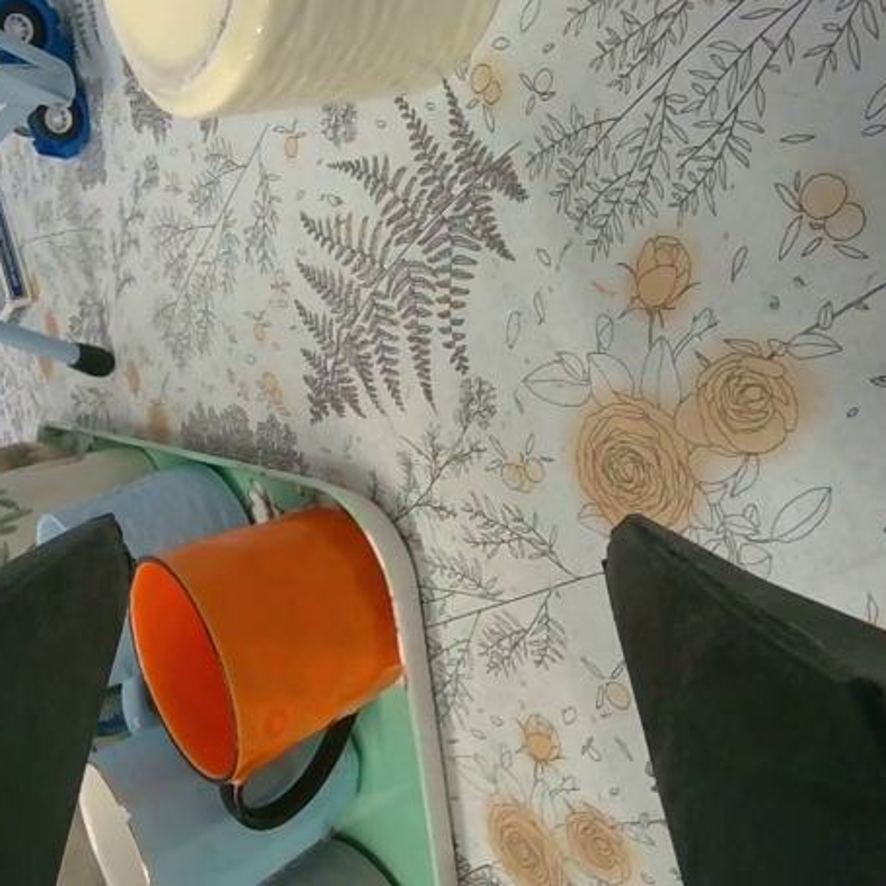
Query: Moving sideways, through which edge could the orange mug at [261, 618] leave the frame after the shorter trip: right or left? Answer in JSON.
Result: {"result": "left"}
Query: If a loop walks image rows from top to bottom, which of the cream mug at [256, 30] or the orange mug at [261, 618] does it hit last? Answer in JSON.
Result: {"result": "the orange mug"}
